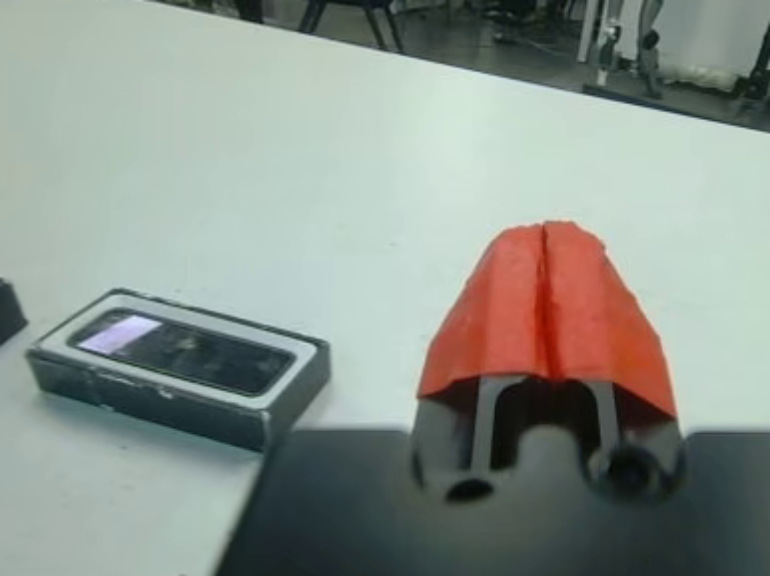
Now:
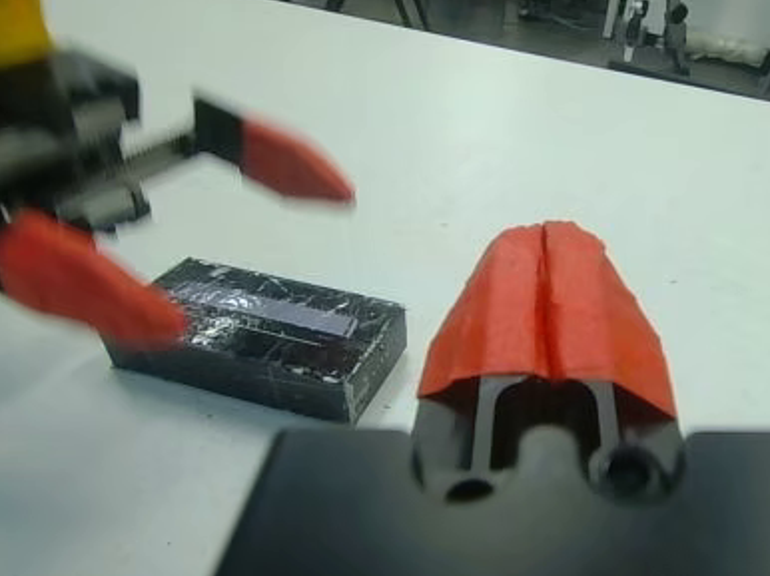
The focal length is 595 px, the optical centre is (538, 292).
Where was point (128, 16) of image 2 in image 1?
[83, 33]
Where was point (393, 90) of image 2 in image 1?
[353, 109]
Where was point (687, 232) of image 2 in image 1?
[644, 252]
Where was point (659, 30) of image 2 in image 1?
[632, 56]
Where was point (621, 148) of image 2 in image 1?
[582, 168]
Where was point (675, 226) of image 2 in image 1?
[632, 246]
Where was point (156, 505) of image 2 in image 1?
[63, 543]
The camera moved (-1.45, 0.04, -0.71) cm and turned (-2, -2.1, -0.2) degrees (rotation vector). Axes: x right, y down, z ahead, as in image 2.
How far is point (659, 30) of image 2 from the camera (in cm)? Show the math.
Match in image 1: (632, 56)
Lens distortion: small
Corrected for the turn = (632, 56) rotated by (2, 2.1, 0.2) degrees = (657, 30)
Shift in x = 657 - 659 = -2 px, too small to triangulate
Depth by eye ≈ 333.8 cm
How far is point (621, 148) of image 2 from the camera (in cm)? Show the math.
Match in image 1: (582, 168)
Lens distortion: small
Corrected for the turn = (582, 168) rotated by (2, 2.1, 0.2) degrees = (605, 146)
Shift in x = 605 - 621 = -16 px
Pixels from centre = 605 - 538 = 67 px
Depth = (focal length × move right - pixels from centre × move ahead) / shift = (595 × (-1.45) - 67 × (-0.71)) / (-16) = (-862.75 - (-47.57)) / (-16) = -815.18 / (-16) = 50.9 cm
